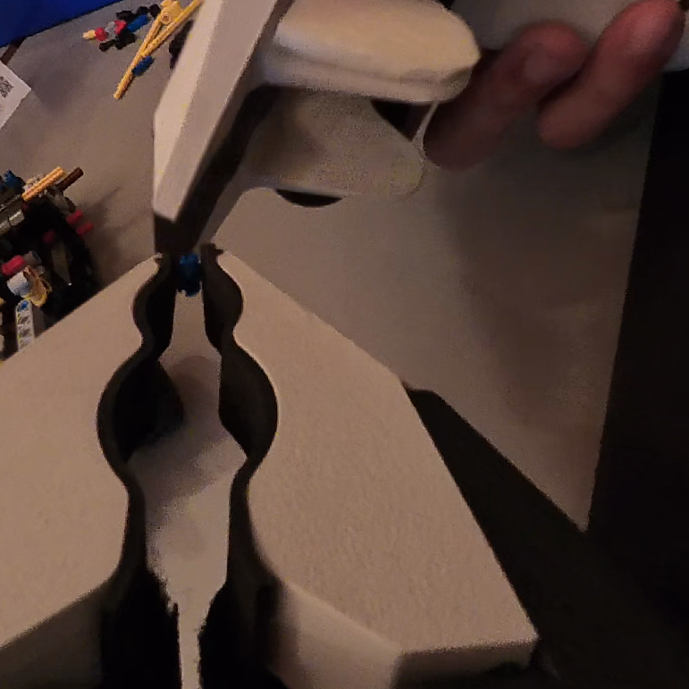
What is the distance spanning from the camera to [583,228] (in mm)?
242

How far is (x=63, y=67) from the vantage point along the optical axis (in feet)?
1.61

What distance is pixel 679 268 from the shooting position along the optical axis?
20.2 centimetres

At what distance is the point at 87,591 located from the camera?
0.218 feet

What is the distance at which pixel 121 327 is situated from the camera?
0.339 ft

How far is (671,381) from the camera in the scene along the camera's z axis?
18.5 cm

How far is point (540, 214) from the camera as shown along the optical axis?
252 mm

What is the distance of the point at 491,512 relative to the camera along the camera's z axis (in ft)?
0.28

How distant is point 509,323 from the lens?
232 millimetres
